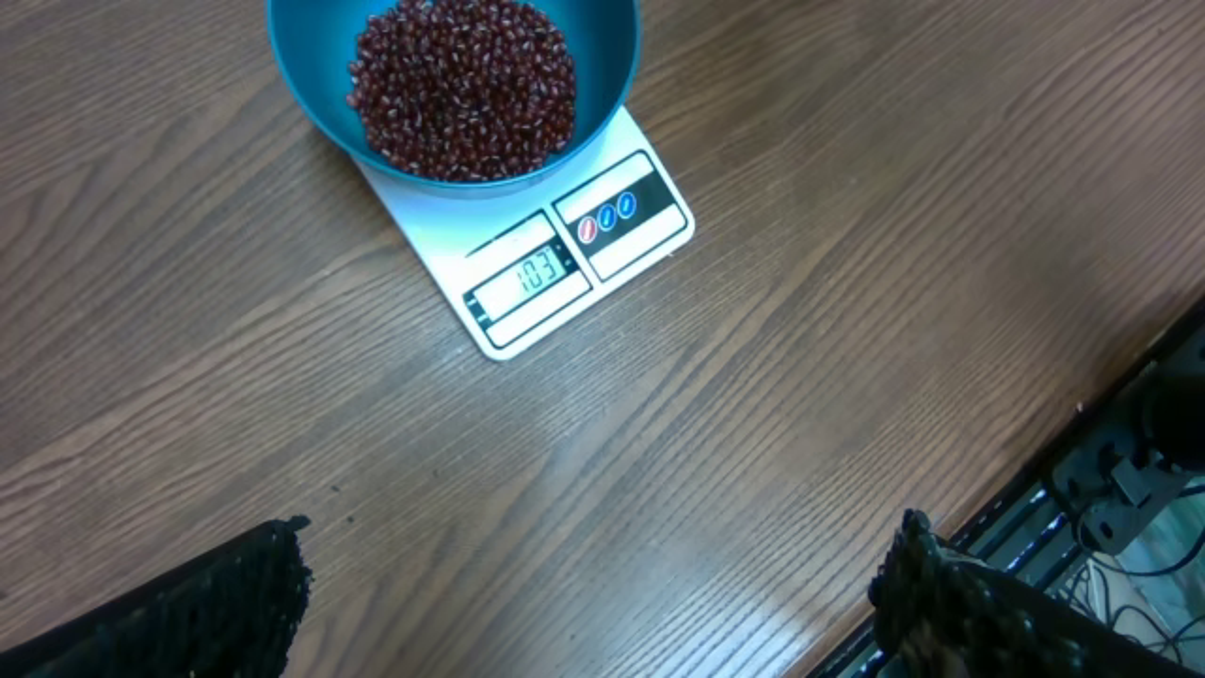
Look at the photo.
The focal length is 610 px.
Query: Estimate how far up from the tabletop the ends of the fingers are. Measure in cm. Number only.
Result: 27.2
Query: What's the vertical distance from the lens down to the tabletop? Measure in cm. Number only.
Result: 36.9
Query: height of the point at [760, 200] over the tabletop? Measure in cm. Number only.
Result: 0.0
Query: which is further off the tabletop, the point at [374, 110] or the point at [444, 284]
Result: point at [374, 110]
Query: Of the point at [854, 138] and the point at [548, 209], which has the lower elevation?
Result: point at [854, 138]
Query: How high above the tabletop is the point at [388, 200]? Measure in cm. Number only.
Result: 2.1
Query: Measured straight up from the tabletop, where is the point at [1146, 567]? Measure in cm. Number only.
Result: 1.6
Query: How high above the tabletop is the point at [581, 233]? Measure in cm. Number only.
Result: 1.9
